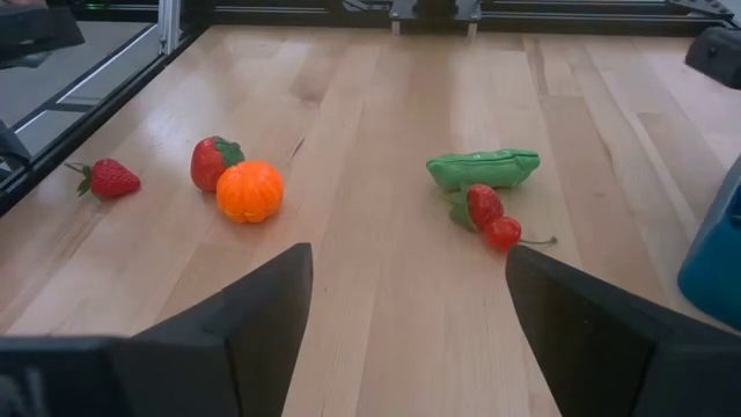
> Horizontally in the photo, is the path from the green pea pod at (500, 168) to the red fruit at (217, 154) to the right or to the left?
left
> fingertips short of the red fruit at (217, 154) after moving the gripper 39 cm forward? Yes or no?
no
